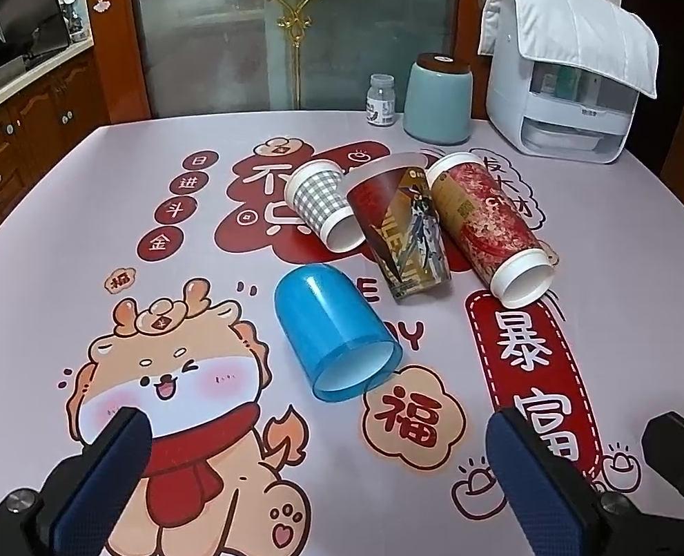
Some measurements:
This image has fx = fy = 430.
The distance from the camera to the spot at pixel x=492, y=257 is 38.0 centimeters.
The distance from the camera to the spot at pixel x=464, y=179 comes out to 43.0 centimeters.
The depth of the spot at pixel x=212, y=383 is 32.6 centimeters.
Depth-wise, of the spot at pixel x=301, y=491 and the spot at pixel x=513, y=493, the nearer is the spot at pixel x=513, y=493.
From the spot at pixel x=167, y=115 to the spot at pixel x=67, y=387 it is 65.9 centimeters.
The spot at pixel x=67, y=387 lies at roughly 30.8 centimeters from the camera.
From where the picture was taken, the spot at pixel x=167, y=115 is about 78.7 centimeters away.
